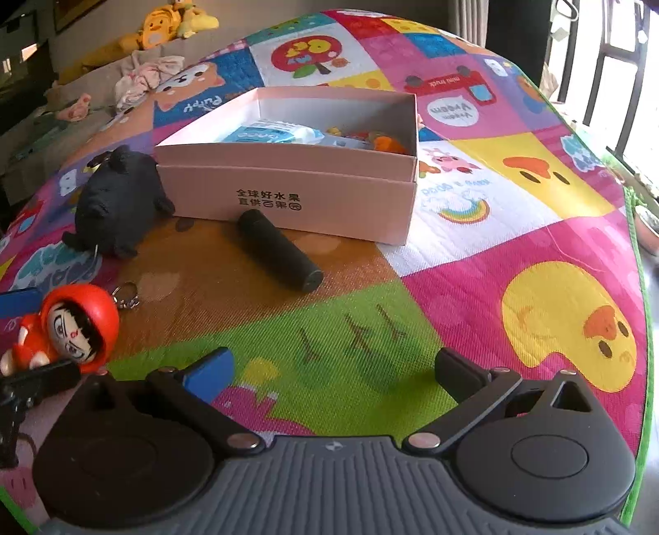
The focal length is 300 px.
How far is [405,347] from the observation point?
0.511 feet

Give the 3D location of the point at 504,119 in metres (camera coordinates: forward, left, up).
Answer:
(0.397, -0.280, 0.259)

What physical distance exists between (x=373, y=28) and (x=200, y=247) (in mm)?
563

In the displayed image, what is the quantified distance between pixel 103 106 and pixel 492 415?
79.71 inches

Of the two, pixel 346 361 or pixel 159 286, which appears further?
pixel 159 286

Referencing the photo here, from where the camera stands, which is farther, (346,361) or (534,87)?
(534,87)

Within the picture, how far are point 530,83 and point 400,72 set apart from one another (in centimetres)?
27.3

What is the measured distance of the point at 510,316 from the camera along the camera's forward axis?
6.61 inches

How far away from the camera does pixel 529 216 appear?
23.5cm

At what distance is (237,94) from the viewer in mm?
417

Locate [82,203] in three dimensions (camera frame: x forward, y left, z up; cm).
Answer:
(17.0, 18.9, 5.6)

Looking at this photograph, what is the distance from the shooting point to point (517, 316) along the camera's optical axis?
168 mm

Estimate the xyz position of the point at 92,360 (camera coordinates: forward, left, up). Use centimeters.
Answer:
(13.2, 13.7, -4.7)

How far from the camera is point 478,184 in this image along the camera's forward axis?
10.68 inches

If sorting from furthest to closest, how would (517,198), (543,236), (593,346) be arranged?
1. (517,198)
2. (543,236)
3. (593,346)

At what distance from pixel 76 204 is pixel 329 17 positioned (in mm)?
614

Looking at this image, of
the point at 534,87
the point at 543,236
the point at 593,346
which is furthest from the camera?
the point at 534,87

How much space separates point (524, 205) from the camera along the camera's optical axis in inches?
9.66

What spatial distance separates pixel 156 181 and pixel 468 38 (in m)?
1.018

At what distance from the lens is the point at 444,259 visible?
0.664ft

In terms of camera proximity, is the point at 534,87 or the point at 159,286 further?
the point at 534,87

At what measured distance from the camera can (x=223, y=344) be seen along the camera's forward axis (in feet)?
0.518

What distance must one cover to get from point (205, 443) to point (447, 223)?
225 mm
